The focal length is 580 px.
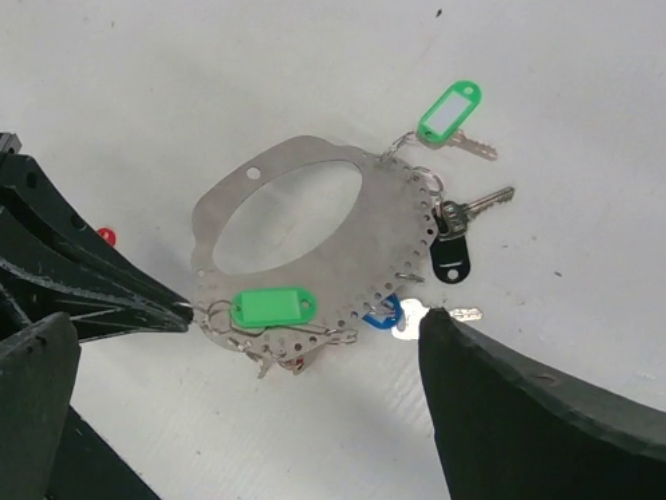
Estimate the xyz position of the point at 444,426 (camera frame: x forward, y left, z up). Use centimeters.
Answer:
(13.2, -2.4, -3.9)

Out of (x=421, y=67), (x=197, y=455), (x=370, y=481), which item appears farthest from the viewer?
(x=421, y=67)

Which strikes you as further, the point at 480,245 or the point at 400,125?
the point at 400,125

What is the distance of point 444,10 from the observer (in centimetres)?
41.1

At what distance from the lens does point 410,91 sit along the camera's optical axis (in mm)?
402

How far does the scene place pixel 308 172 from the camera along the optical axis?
0.407m

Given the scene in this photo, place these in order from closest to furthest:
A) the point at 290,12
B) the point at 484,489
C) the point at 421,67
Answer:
1. the point at 484,489
2. the point at 421,67
3. the point at 290,12

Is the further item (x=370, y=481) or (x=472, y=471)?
(x=370, y=481)

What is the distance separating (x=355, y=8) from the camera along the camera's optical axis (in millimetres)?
429

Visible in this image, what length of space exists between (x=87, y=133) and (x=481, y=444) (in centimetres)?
45.0

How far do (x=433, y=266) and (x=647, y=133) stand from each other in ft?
0.459

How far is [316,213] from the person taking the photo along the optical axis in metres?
0.397

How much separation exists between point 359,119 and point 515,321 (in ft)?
0.546

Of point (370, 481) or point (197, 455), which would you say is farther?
point (197, 455)

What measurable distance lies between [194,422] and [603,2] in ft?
1.226

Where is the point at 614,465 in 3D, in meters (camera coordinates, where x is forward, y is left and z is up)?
(0.074, -0.033, -0.026)

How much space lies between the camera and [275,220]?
0.404 meters

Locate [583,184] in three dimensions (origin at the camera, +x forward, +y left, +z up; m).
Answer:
(0.358, -0.143, 0.038)

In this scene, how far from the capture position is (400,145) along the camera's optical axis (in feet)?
1.291

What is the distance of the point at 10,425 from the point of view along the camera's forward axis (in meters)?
0.099

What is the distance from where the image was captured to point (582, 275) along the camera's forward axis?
0.346 meters

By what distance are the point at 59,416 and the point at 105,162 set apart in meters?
0.372

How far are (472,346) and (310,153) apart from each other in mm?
299
